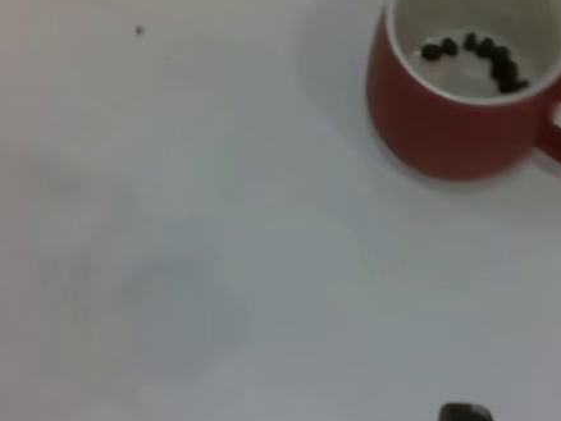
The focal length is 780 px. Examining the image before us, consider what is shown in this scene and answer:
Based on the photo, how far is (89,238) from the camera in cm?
39.7

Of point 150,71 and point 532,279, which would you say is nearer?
point 532,279

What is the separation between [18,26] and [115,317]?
171 mm

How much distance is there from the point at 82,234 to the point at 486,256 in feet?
0.662

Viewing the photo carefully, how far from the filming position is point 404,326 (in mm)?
373

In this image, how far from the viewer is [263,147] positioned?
16.04 inches

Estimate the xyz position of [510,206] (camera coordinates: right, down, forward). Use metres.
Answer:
(0.116, -0.002, 0.389)

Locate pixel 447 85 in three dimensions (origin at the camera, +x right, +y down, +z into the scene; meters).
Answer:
(0.087, -0.066, 0.408)

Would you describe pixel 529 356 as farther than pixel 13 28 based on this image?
No

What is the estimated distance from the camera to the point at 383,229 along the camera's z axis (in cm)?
38.9

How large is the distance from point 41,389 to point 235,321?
0.315 feet

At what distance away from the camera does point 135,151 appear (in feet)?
1.347

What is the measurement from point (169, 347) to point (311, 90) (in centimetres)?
15.3

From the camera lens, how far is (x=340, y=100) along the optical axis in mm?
414

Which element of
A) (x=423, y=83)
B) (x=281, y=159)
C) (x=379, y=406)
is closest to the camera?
(x=423, y=83)

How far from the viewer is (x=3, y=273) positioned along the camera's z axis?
39.4 cm

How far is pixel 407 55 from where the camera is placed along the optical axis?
1.352 ft
